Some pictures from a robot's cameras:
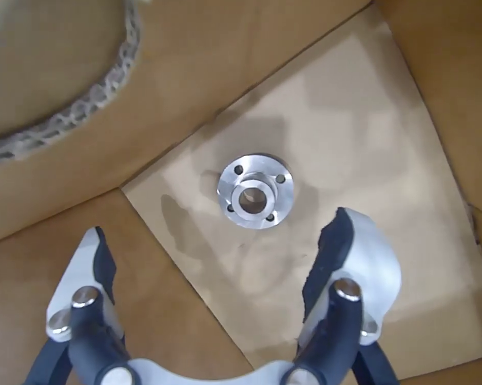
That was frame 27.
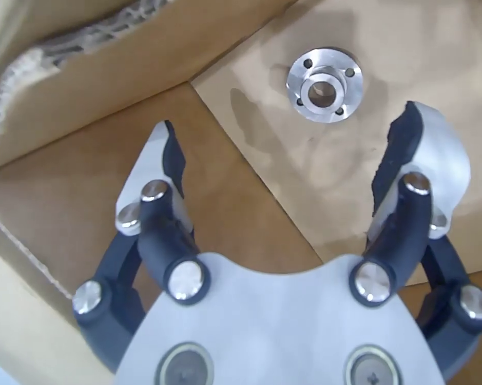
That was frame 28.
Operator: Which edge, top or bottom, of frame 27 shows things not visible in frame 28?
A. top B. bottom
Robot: A
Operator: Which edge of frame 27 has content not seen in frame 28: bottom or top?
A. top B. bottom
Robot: A
